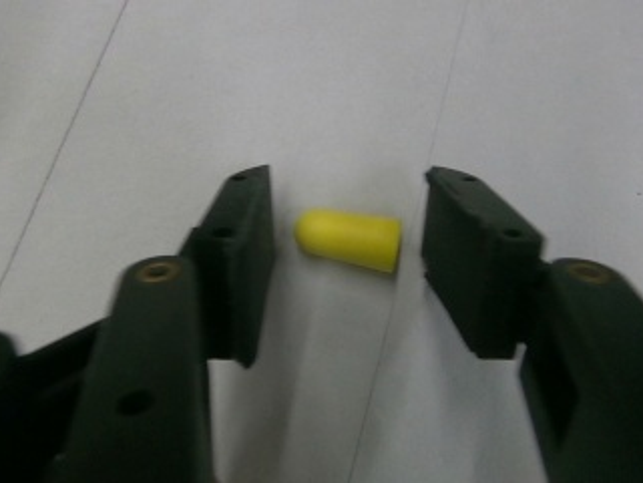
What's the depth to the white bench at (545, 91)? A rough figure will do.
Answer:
The white bench at (545, 91) sits about 5 inches away.
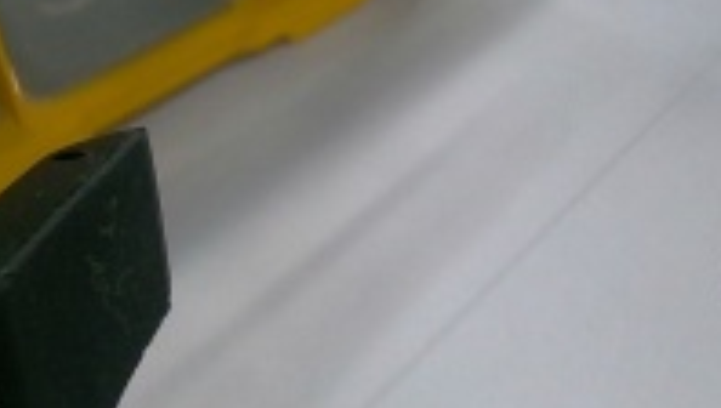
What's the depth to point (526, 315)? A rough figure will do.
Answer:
Point (526, 315) sits about 11 inches away.
